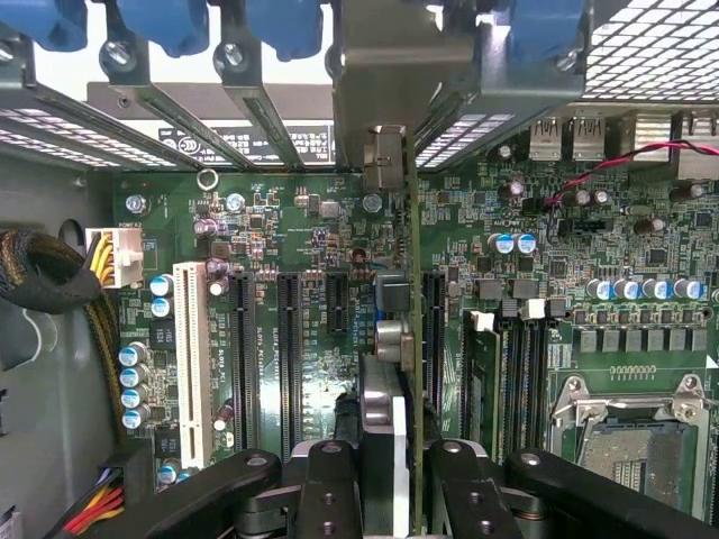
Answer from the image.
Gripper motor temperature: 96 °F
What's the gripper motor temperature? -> The gripper motor temperature is 96 °F.
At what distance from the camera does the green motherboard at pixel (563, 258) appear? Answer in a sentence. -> It's roughly 197 millimeters from the lens.
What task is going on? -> The gripper seems to be inserting or removing an expansion card in a computer.
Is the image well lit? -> Yes, the scene is bright, with some glare near the top.
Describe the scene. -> A black gripper reaches into an open metal computer case and holds an upright circuit card. Behind it is a green circuit board with expansion slots, capacitors and a processor socket. Cables run along the left side, and a red and black wire crosses the upper right.
